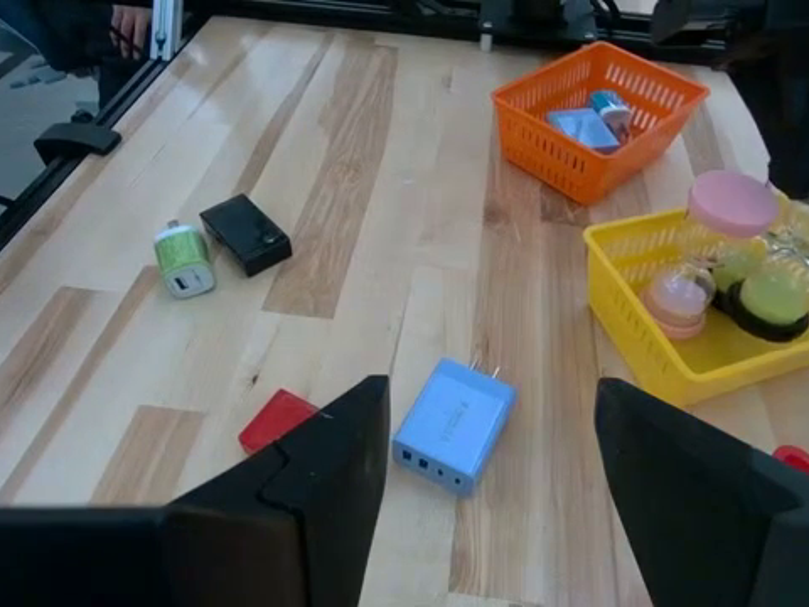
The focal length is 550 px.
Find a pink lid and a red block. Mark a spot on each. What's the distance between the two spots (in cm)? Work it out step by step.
Pink lid: pixel (732, 201), depth ≈ 27.6 cm
Red block: pixel (285, 412), depth ≈ 28.0 cm
Offset across the image ≈ 25.2 cm
Depth offset = 28.0 - 27.6 = 0.4 cm
Straight-line distance = sqrt(offset across the image^2 + depth offset^2) = sqrt(25.2^2 + 0.4^2) = 25.2 cm
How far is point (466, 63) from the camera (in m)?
0.568
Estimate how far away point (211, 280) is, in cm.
34.3
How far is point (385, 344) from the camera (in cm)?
33.2
